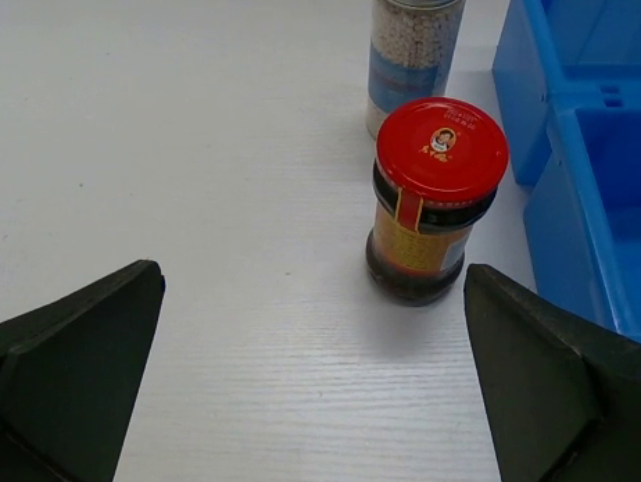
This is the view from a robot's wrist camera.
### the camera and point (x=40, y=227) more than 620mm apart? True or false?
False.

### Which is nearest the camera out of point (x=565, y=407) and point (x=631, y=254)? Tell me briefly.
For point (x=565, y=407) versus point (x=631, y=254), closer to the camera is point (x=565, y=407).

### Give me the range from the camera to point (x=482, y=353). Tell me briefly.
Along the camera's viewing axis, point (x=482, y=353) is 132mm out.

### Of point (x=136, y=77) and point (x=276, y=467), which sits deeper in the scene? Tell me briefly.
Of point (x=136, y=77) and point (x=276, y=467), the more distant from the viewpoint is point (x=136, y=77).

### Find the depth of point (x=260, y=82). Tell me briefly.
The distance between the lens and point (x=260, y=82) is 473mm.

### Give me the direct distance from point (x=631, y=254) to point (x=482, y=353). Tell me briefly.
The distance from point (x=631, y=254) to point (x=482, y=353) is 310mm.

